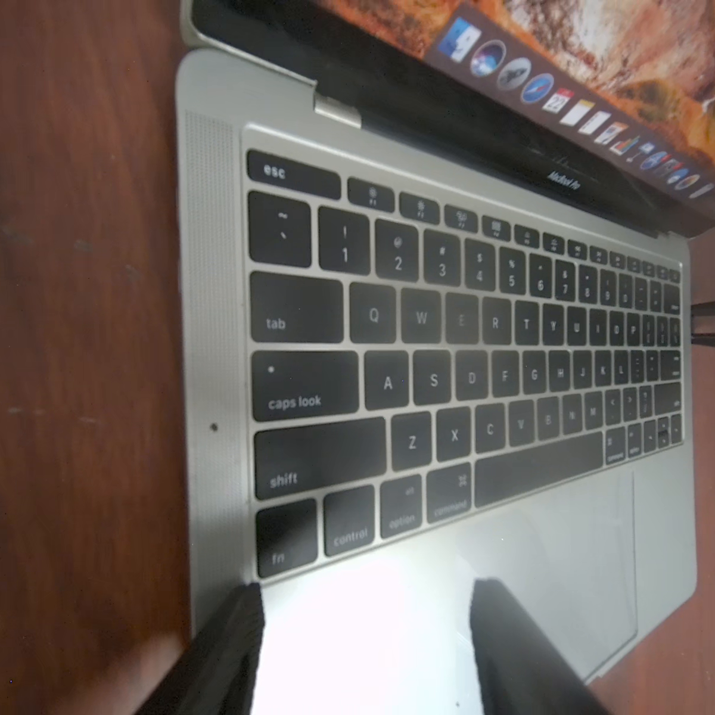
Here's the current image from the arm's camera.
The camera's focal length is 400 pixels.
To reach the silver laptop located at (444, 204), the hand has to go right.
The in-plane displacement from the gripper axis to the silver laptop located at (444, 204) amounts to 1.0 inches right and 2.8 inches up.
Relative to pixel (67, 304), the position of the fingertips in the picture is lower.
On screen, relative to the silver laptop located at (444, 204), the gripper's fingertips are lower.
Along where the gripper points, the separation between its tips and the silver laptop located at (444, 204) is 3.6 inches.
